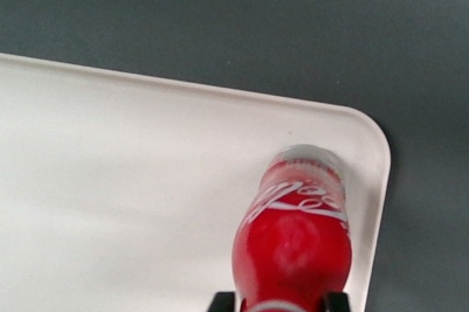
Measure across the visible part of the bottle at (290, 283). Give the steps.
True size ≈ 4.0 cm
Endpoints: (234, 279), (342, 288)
Size in pixels = √((342 − 234)² + (288 − 279)²) = 108 px
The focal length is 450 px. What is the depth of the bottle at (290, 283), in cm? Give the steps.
Distance = focal length × true size / size in pixels = 450 × 4.0 / 108 = 16.7 cm
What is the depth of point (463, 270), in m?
0.307
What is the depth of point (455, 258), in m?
0.307
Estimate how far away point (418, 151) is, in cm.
30.4
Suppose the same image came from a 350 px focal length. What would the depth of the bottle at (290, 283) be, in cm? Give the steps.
Distance = focal length × true size / size in pixels = 350 × 4.0 / 108 = 13.0 cm
